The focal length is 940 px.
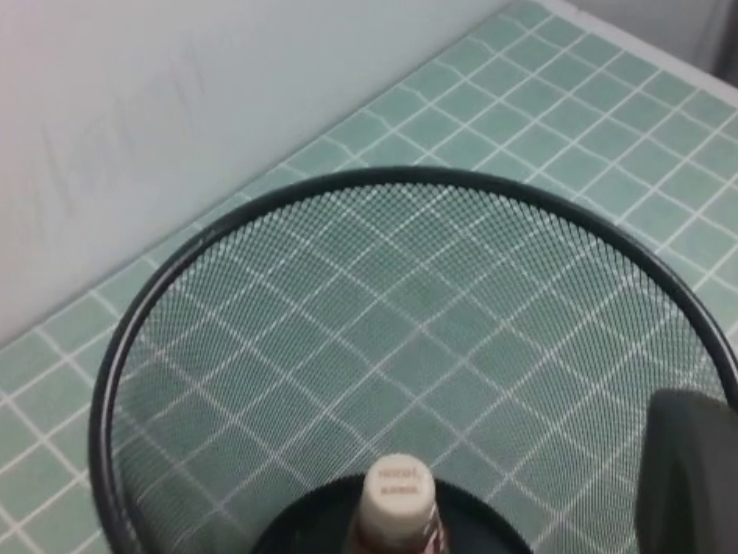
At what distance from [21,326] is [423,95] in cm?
37.9

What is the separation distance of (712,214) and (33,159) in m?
0.494

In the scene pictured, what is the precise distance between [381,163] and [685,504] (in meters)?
0.693

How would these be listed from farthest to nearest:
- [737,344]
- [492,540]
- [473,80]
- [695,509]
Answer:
[473,80], [737,344], [492,540], [695,509]

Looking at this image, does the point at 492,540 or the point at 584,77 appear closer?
the point at 492,540

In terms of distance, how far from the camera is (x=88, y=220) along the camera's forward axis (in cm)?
65.8

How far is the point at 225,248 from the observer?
40.4 centimetres

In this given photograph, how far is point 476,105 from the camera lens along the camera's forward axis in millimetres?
806

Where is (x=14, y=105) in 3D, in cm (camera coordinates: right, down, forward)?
(-20.7, -10.0, 55.0)

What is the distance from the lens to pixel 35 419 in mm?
631

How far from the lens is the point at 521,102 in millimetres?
808

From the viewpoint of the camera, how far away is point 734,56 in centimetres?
141.3

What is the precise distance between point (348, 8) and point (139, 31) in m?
0.194

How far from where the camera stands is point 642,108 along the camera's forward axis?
0.802m

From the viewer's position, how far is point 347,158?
2.524 feet

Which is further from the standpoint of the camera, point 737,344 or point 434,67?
point 434,67

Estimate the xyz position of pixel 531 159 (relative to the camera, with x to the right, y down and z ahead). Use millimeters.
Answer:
(132, -95, 767)

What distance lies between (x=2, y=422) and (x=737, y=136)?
0.605 metres

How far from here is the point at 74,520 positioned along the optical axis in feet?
1.934

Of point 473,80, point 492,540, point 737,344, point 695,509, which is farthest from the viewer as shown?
point 473,80

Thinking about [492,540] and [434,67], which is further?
[434,67]

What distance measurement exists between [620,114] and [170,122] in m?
0.378

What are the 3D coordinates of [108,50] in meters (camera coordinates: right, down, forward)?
(-0.160, -0.139, 0.578)
